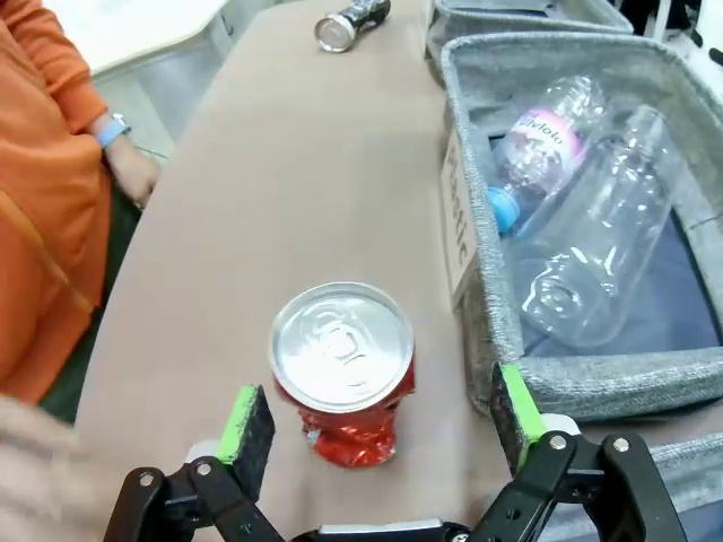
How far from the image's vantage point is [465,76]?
0.313 metres

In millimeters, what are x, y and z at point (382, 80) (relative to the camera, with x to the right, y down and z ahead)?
(23, -228, 437)

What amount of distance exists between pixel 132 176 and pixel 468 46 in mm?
404

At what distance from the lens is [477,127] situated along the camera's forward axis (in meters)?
0.343

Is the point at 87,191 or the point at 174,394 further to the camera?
the point at 87,191

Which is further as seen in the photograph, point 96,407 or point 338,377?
point 96,407

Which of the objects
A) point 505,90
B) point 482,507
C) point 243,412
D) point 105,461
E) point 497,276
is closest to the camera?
point 243,412

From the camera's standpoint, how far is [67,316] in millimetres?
354

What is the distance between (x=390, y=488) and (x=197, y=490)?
16.0 centimetres

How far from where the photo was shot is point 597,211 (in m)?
0.246

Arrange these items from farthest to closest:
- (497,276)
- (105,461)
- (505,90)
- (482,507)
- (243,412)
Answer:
1. (505,90)
2. (105,461)
3. (482,507)
4. (497,276)
5. (243,412)

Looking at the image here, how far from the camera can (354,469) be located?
227 mm

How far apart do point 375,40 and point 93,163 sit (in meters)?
0.393

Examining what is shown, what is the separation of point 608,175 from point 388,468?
249 millimetres

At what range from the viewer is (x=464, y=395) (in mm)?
241

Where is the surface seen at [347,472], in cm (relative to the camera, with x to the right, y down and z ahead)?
(-0.9, 11.7, 22.7)

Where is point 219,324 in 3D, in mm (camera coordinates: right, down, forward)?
(-108, 36, 296)

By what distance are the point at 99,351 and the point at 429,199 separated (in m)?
0.311

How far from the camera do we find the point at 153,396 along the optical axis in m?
0.271

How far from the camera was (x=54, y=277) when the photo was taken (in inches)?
12.81

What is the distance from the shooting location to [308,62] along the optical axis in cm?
48.7

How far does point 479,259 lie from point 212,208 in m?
0.269

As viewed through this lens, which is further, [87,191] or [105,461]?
[87,191]
